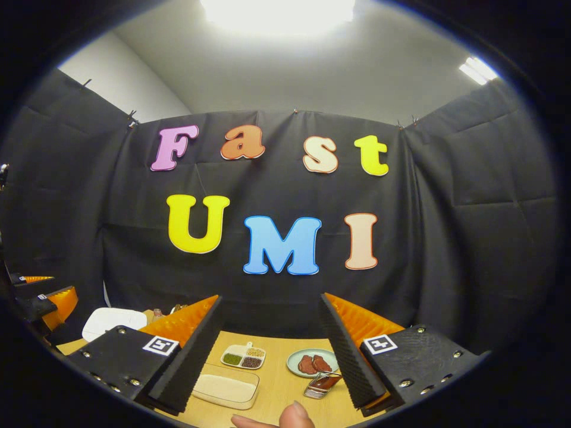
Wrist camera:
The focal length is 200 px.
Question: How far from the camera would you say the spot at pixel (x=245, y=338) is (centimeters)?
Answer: 65.9 centimeters

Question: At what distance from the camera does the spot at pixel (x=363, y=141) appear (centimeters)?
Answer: 98.2 centimeters

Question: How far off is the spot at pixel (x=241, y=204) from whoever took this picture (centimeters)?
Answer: 87.9 centimeters

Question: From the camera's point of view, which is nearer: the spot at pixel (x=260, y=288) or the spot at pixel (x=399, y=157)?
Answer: the spot at pixel (x=260, y=288)

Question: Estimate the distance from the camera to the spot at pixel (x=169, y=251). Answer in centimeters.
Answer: 80.0 centimeters

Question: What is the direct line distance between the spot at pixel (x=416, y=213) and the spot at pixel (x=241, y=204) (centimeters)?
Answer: 89.9 centimeters

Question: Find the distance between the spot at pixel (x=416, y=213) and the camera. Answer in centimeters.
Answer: 84.6 centimeters

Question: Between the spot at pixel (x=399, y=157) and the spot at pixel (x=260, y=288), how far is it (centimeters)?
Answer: 111.7 centimeters

